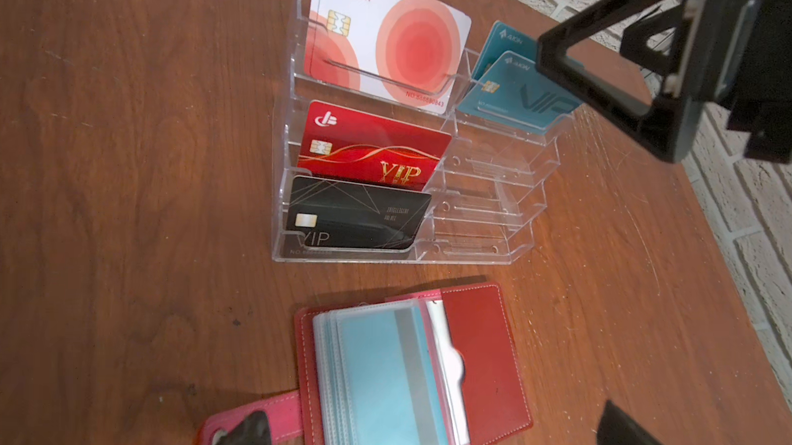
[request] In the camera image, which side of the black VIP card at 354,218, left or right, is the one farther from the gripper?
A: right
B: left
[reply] B
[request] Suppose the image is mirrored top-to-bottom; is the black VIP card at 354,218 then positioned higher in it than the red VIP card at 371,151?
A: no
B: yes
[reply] B
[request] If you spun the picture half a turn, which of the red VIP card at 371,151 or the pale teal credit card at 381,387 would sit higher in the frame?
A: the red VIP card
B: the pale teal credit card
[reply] B
